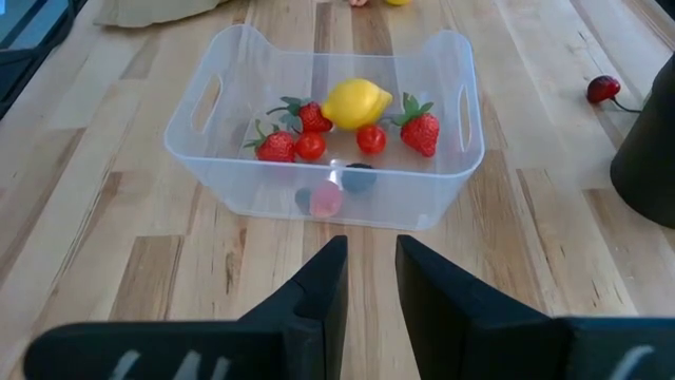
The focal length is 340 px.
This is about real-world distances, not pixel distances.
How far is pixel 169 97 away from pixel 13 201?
0.158 metres

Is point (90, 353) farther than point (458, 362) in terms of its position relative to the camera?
No

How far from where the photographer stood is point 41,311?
0.236 metres

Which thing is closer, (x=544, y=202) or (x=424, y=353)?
(x=424, y=353)

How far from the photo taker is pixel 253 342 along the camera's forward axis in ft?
0.118

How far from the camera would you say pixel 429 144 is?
0.941ft

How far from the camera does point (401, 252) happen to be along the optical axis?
0.096m

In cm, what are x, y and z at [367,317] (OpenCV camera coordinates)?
(1.6, 8.4, 23.0)

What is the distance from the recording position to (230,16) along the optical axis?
0.427 m

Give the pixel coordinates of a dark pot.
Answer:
[649, 168]

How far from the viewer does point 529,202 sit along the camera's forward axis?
273 millimetres

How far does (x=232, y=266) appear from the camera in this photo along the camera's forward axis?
25.1 cm

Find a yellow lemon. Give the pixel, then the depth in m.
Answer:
[357,102], 0.278 m

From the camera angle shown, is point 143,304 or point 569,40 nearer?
point 143,304

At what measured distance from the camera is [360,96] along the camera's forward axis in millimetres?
278

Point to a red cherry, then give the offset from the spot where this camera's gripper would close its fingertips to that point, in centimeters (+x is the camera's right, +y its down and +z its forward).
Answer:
(604,89), offset (23.1, -11.3, 20.6)

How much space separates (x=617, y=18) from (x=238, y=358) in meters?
0.542

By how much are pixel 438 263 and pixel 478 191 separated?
0.705ft

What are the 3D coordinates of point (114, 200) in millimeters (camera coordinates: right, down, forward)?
(-192, 7, 285)

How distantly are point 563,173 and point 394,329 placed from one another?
19.4 centimetres
